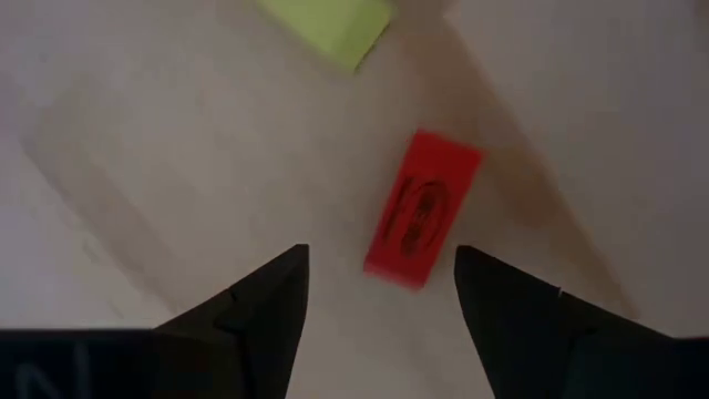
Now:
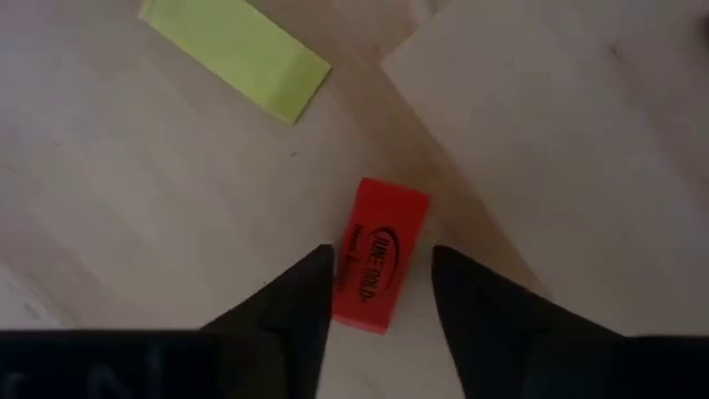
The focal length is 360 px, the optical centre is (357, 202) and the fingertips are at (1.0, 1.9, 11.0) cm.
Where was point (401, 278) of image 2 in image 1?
[445, 234]
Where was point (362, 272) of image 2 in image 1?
[407, 224]
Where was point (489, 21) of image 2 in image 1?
out of view
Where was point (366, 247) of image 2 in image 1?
[413, 200]
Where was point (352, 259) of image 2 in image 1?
[399, 211]
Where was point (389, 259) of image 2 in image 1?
[434, 215]
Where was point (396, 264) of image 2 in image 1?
[441, 219]
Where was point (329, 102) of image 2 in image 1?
[391, 53]
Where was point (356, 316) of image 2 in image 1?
[394, 269]
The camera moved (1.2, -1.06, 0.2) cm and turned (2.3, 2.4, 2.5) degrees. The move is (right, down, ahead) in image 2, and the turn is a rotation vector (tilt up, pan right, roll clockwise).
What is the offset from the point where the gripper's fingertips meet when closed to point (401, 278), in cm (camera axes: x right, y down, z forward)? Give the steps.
Match in image 1: (445, 234)
Lens distortion: small
With the camera's turn undone = (445, 234) rotated by (-2.3, -2.4, -2.5) degrees = (431, 245)
Shift in y = 245 − 278 = -33 px
Pixels from centre = 245 − 202 = 43 px
Depth = (focal length × move down − pixels from centre × move ahead) ÷ shift = (360 × (-1.06) − 43 × 0.2) ÷ (-33) = (-381.6 − 8.6) ÷ (-33) = -390.2 ÷ (-33) = 11.8 cm
Right of the camera = (x − centre x) × depth ÷ focal length = (401 − 357) × 11.8 ÷ 360 = 1.4 cm
Down from the camera = (y − centre y) × depth ÷ focal length = (278 − 202) × 11.8 ÷ 360 = 2.5 cm
Offset = (right, down, depth) − fingertips = (1.4, 2.5, 11.8) − (1.0, 1.9, 11.0) = (0.4, 0.6, 0.8) cm
Between the fingers? maybe
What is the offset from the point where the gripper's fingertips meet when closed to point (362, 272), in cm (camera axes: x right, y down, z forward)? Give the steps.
Match in image 1: (407, 224)
Lens distortion: small
With the camera's turn undone = (407, 224) rotated by (-2.3, -2.4, -2.5) degrees = (393, 237)
Shift in y = 237 − 272 = -35 px
Pixels from centre = 237 − 202 = 35 px
Depth = (focal length × move down − pixels from centre × move ahead) ÷ shift = (360 × (-1.06) − 35 × 0.2) ÷ (-35) = (-381.6 − 7) ÷ (-35) = -388.6 ÷ (-35) = 11.1 cm
Right of the camera = (x − centre x) × depth ÷ focal length = (362 − 357) × 11.1 ÷ 360 = 0.2 cm
Down from the camera = (y − centre y) × depth ÷ focal length = (272 − 202) × 11.1 ÷ 360 = 2.2 cm
Offset = (right, down, depth) − fingertips = (0.2, 2.2, 11.1) − (1.0, 1.9, 11.0) = (-0.8, 0.3, 0.1) cm
Between the fingers? yes
